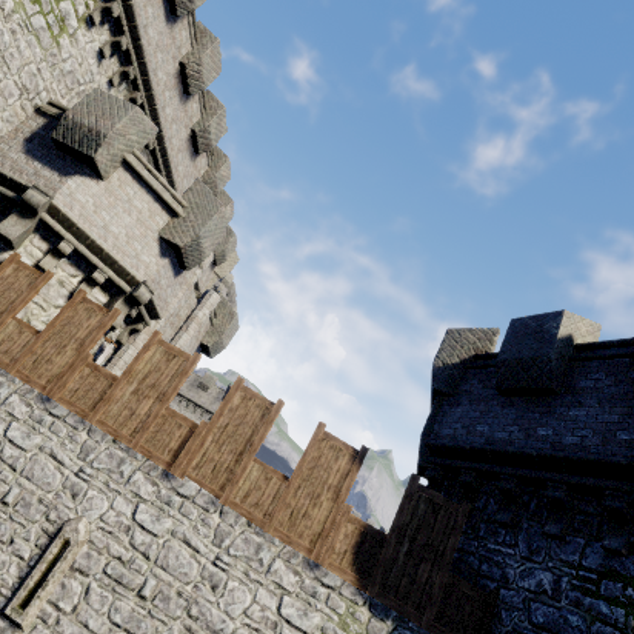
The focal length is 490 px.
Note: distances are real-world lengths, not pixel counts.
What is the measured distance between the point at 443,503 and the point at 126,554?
577cm

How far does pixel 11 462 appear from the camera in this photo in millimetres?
9186

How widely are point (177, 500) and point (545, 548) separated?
6.50 meters

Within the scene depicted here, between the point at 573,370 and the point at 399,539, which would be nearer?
the point at 399,539

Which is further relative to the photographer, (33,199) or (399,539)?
(33,199)

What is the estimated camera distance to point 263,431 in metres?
9.83

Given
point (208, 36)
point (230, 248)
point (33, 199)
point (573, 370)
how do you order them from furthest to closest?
1. point (230, 248)
2. point (208, 36)
3. point (33, 199)
4. point (573, 370)

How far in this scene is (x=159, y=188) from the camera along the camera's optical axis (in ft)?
42.5

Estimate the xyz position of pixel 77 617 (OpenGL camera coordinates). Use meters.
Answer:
(-3.94, -4.88, -8.32)

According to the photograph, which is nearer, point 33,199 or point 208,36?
point 33,199

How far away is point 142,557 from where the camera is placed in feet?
28.8

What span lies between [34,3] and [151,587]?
12.7 m

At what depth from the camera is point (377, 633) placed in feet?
28.5

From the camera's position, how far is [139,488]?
30.3 ft

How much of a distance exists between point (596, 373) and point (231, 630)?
7965mm

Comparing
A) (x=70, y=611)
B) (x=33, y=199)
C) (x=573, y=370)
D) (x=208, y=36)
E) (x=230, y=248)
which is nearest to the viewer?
(x=70, y=611)

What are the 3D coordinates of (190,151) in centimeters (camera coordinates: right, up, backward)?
(-526, 688, -1967)

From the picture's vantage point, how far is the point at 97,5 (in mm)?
12437

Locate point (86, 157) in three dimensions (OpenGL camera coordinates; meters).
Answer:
(-5.58, 3.89, -11.47)

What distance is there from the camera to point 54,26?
11.6 metres

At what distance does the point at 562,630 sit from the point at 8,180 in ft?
46.1

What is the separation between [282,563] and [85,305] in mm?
6604

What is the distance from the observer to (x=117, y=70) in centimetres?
1424
